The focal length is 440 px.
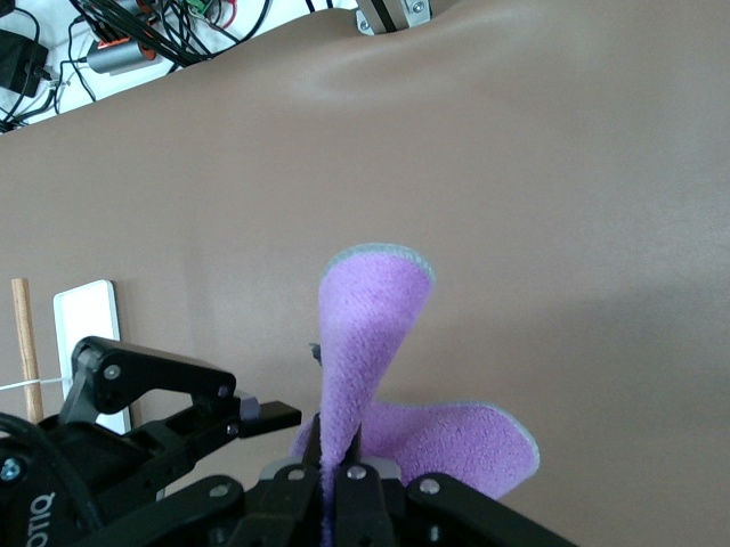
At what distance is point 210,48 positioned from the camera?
0.560m

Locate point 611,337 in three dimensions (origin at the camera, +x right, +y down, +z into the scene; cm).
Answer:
(21.6, 5.5, 38.8)

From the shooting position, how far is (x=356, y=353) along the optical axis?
14.8 cm

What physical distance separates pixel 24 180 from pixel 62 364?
28.8 centimetres

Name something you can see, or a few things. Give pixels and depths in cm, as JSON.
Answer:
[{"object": "towel", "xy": [370, 331], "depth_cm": 15.2}]

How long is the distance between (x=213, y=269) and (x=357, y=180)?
209 millimetres

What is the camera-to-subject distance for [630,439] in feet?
1.245

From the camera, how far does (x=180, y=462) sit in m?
0.230

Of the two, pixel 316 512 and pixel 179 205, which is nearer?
pixel 316 512

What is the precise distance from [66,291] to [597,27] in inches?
28.03

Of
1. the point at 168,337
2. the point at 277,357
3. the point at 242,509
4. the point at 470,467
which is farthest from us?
the point at 168,337

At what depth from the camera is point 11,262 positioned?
2.178ft

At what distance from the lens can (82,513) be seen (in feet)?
0.653

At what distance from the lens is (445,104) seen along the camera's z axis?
44.9 centimetres

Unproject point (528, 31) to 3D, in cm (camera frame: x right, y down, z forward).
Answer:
(15.6, -23.7, 42.4)

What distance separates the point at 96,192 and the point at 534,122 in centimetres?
57.0

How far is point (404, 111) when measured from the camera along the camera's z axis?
1.519 ft

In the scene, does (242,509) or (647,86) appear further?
(647,86)
